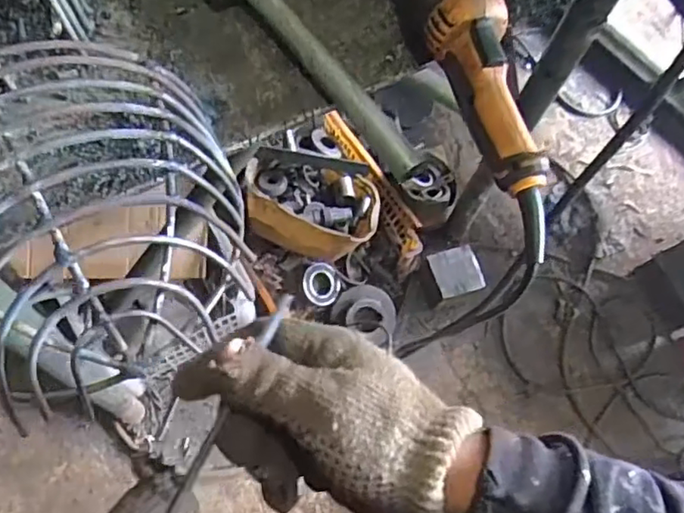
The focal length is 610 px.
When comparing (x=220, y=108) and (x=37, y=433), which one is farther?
(x=37, y=433)

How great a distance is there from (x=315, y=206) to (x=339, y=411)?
3.169 ft

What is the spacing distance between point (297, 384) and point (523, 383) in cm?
113.8

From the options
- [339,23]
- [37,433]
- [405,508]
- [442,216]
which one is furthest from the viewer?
[442,216]

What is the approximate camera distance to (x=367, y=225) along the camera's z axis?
1.208 m

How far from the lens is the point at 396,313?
1.306 metres

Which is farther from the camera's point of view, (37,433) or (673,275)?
(673,275)

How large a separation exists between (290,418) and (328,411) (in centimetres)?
1.9

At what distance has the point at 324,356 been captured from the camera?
0.291 meters

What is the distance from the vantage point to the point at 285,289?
126.6 centimetres

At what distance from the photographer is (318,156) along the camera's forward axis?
1.251 m

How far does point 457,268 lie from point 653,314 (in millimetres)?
471

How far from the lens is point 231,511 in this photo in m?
1.181

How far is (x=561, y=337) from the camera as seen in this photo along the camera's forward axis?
53.01 inches

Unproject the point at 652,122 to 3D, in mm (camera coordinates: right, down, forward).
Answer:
(775, -336, 1580)

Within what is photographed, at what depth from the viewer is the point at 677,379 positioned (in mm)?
1336

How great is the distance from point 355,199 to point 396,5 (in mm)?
718

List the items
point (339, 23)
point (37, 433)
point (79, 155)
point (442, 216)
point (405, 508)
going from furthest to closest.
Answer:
point (442, 216)
point (37, 433)
point (339, 23)
point (79, 155)
point (405, 508)

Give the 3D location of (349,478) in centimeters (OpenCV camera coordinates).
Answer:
(0.3, 9.6, 26.3)

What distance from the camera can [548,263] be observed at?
1.421m

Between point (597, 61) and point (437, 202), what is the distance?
617 millimetres

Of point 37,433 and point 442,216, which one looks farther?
point 442,216

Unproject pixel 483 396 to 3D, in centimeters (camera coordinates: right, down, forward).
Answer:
(29.6, 29.6, 130.4)
